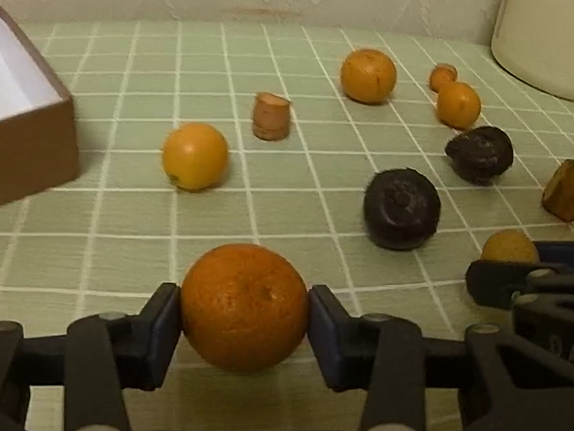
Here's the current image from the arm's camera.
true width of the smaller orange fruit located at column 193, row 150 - 3 centimeters
